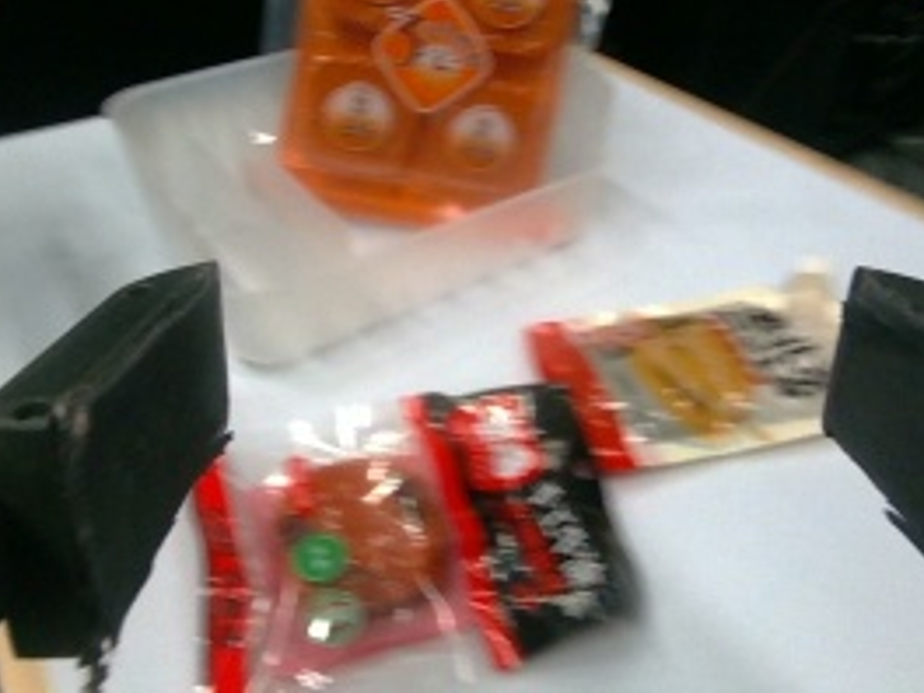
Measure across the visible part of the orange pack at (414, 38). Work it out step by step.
True size ~ 16.5 cm
Endpoints: (292, 38), (593, 38)
Apparent size = 593 - 292 = 301 px
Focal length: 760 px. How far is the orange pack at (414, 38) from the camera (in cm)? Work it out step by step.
Distance from the camera = focal length * true size / apparent size = 760 * 16.5 / 301 = 41.7 cm
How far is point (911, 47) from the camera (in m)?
1.747
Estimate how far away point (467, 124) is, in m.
0.422
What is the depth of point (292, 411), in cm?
33.3
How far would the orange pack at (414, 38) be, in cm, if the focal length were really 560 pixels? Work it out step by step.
Distance from the camera = focal length * true size / apparent size = 560 * 16.5 / 301 = 30.7 cm
